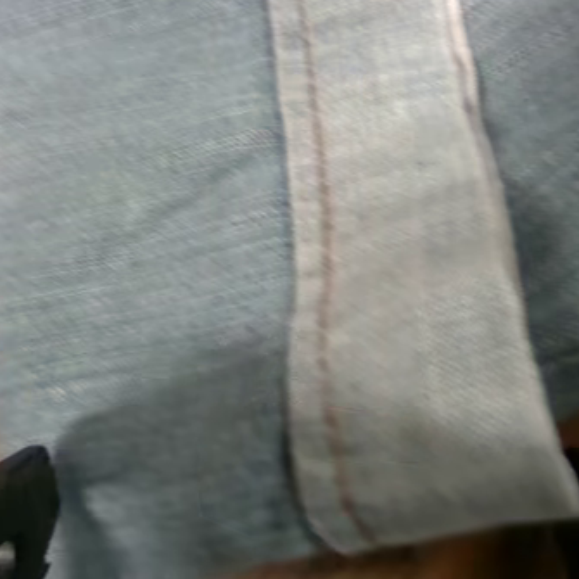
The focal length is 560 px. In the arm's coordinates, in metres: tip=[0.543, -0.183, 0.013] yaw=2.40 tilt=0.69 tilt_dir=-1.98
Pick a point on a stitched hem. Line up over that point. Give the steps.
Stitched hem: pixel (394, 275)
Where the gripper would land: (305, 473)
Gap right in the picture ~ 0.016 m
Gap up in the picture ~ 0.034 m
Picture right, in the arm's axes = (cos(yaw), sin(yaw)) = (cos(2.40), sin(2.40)) = (-0.737, 0.675)
Picture up, in the arm's axes = (-sin(yaw), cos(yaw)) = (-0.675, -0.737)
Move = gap right * picture right + gap up * picture up = 0.016 * (-0.737, 0.675) + 0.034 * (-0.675, -0.737) = (-0.035, -0.014) m
Target = tip + move = (0.543, -0.183) + (-0.035, -0.014) = (0.508, -0.197) m
Length of the move = sqrt((-0.035)**2 + (-0.014)**2) = 0.038 m
Lined up before the move (within 0.02 m)? 0.038 >= 0.02, so no
